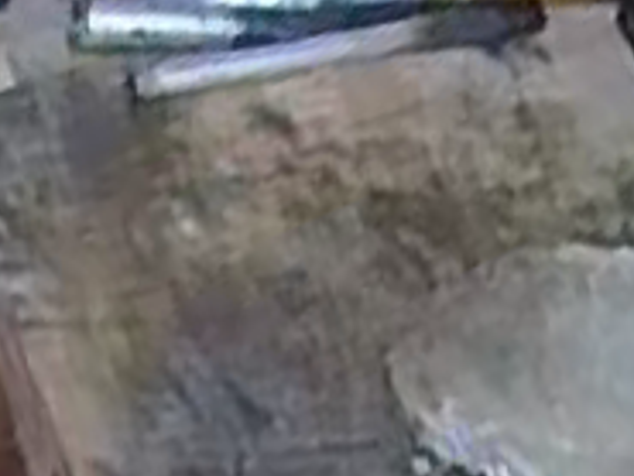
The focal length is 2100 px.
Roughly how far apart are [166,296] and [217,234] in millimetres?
42

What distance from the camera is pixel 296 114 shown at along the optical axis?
0.80m

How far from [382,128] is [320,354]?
149 mm

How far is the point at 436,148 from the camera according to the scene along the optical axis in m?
0.78

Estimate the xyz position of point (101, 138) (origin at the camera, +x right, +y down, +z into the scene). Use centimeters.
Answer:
(-8.1, -3.7, 78.4)

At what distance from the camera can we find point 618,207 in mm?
756

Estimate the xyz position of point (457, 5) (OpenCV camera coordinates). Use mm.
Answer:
(56, -94, 853)

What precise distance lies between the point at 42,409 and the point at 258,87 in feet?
0.70

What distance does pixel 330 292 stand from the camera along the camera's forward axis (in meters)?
0.70

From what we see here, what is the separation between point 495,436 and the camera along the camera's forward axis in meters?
0.62

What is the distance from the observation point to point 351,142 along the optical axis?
2.580 feet

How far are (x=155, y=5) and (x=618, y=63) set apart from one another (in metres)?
0.19

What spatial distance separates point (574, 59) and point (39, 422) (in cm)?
30.5

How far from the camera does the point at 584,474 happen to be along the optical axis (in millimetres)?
609

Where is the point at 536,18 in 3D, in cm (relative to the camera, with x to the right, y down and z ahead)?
(8.9, -8.9, 86.3)

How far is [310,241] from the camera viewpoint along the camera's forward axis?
2.391 feet

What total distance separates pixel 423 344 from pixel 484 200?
0.328ft

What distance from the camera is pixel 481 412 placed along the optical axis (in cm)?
62.5
